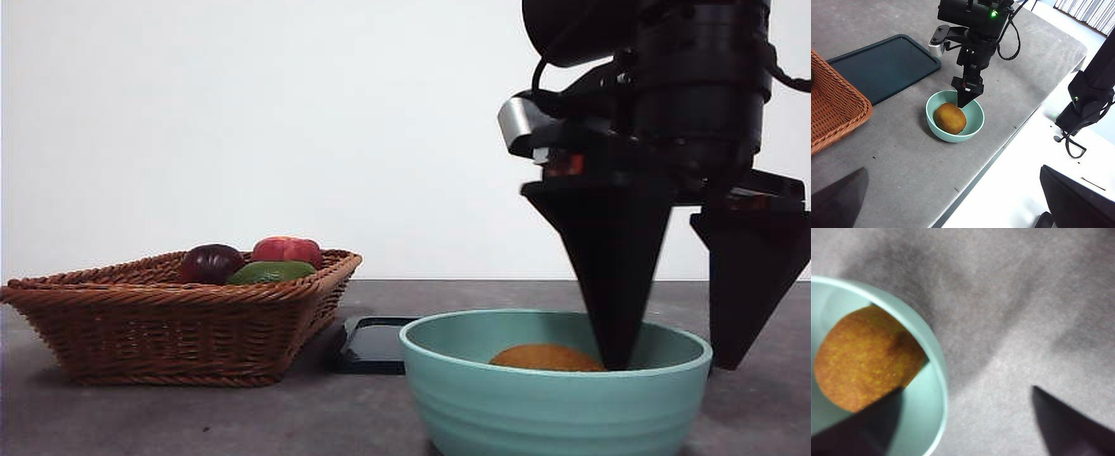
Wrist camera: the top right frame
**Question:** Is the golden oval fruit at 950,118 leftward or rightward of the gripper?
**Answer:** Left.

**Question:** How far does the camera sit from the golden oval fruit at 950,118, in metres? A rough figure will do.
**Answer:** 0.46 meters.

